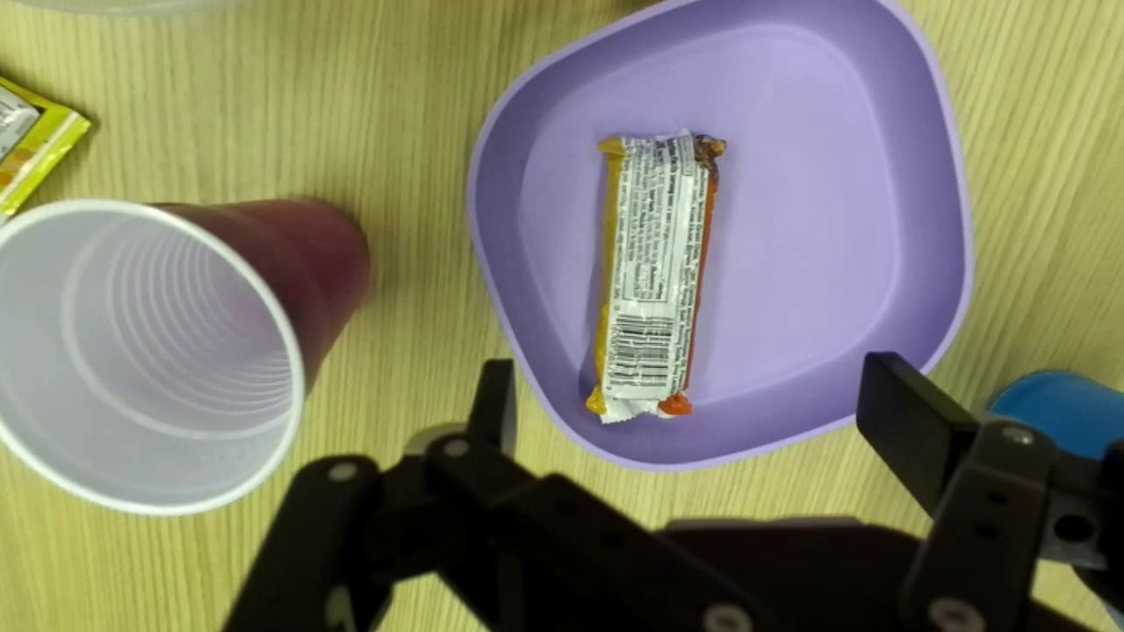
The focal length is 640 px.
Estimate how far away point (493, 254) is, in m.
0.259
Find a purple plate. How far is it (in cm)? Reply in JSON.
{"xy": [799, 202], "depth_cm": 27.3}
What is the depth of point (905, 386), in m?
0.137
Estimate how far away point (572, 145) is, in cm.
26.5
